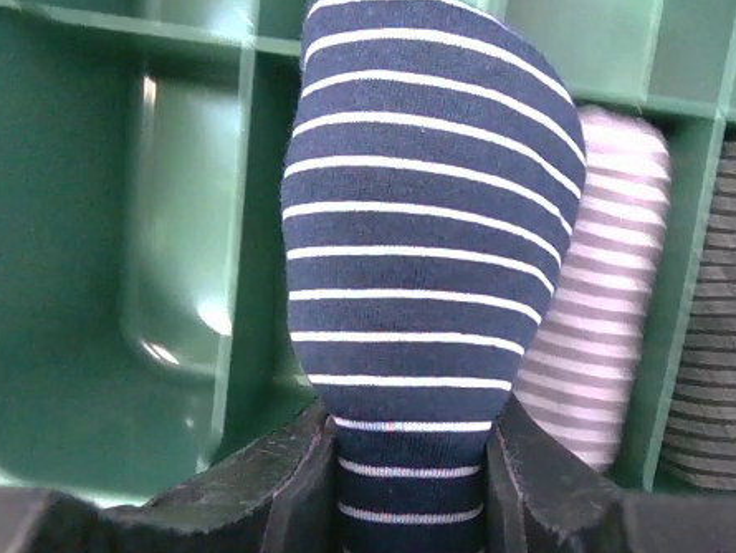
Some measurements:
For this image, determine the depth of the dark green plastic divided tray at (2, 403). I need it in mm. Use a full sentence. Answer: Measured from the camera, the dark green plastic divided tray at (2, 403) is 189 millimeters away.
For the log: distance between the lilac-and-white striped fabric roll at (606, 303) and the dark green plastic divided tray at (2, 403)? I need it in mm. Use a full sentence. Answer: distance from the lilac-and-white striped fabric roll at (606, 303) to the dark green plastic divided tray at (2, 403) is roughly 169 millimeters
Which one is less deep in the scene, the spot at pixel (574, 78) or the lilac-and-white striped fabric roll at (606, 303)? Use a full sentence. Answer: In the comparison between the spot at pixel (574, 78) and the lilac-and-white striped fabric roll at (606, 303), the closer to the camera is the lilac-and-white striped fabric roll at (606, 303).
what is distance of the spot at pixel (169, 386) to the camera
I need it in mm. Use a full sentence. Answer: The z-distance from the camera to the spot at pixel (169, 386) is 239 millimeters.
